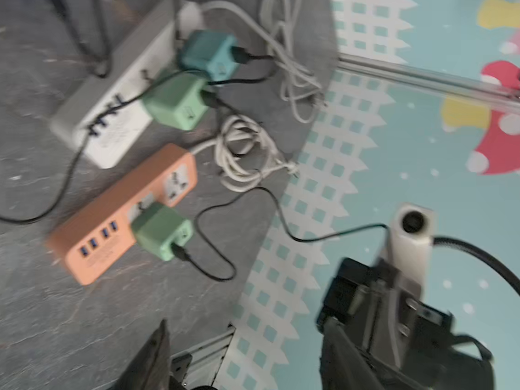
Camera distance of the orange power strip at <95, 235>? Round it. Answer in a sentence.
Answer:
In this image, the depth of the orange power strip is roughly 0.27m.
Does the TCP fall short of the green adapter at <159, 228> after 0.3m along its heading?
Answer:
No.
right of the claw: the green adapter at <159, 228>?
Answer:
No.
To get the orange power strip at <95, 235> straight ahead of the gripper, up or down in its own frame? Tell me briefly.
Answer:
Shift down.
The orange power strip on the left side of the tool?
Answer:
Yes.
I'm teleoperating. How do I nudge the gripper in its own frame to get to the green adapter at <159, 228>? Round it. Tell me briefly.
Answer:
Move the gripper 0.08m to the left, 0.09m down and 0.18m forward.
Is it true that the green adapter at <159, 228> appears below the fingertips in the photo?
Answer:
No.
